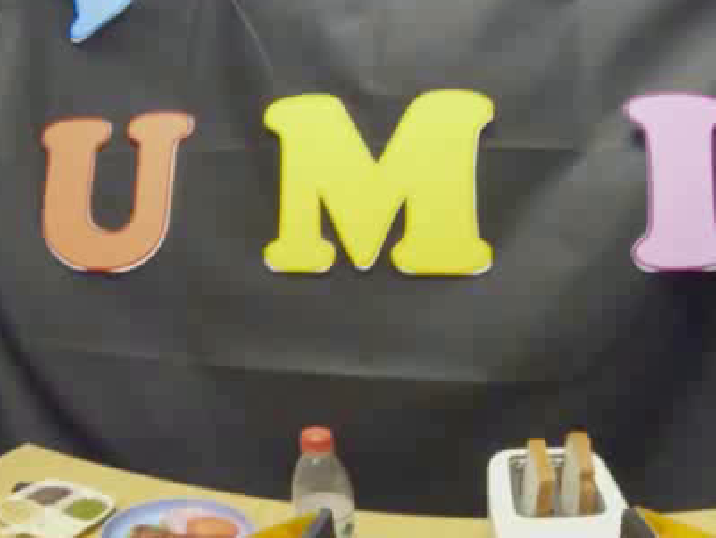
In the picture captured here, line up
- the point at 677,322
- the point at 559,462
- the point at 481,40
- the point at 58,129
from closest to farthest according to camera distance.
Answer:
the point at 559,462, the point at 677,322, the point at 481,40, the point at 58,129

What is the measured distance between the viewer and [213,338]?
905 mm

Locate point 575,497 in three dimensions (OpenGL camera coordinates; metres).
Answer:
(0.184, -0.237, -0.449)

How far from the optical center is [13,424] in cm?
98.3

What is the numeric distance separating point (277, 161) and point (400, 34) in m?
0.302

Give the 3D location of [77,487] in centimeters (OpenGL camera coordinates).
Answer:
(-43.9, -36.0, -72.3)

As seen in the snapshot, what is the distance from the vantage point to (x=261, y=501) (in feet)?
2.506

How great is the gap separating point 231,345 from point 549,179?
570 mm

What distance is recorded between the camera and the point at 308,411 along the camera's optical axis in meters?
0.869

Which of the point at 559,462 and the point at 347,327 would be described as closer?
the point at 559,462

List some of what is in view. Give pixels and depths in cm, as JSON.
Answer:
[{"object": "small bottle", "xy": [325, 494], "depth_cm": 51.6}, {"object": "small sauce tray", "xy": [52, 510], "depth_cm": 64.2}]

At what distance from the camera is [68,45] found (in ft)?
3.216

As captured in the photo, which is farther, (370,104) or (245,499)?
(370,104)

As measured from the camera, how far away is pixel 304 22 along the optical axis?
0.880 m

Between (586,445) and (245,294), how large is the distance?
58.5cm

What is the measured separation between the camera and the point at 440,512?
0.818 metres

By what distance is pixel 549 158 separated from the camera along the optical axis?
2.625 feet

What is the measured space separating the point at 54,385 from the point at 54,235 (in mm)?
312
